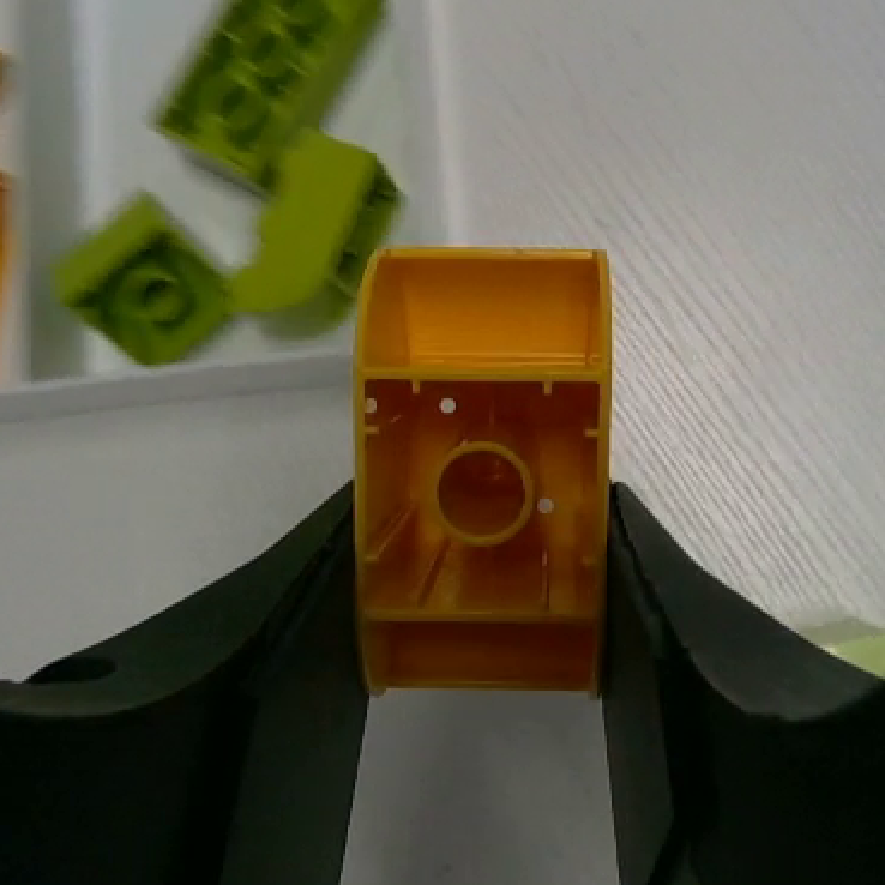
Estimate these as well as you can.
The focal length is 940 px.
### Which way along the image's horizontal axis does the orange lego @ (478, 346) need to go to meet the green lego @ (137, 281)? Reply with left or right.
left

### i need to know: does the green lego @ (137, 281) go farther from the camera or closer to the camera when it's moved to the orange lego @ (478, 346)?
closer

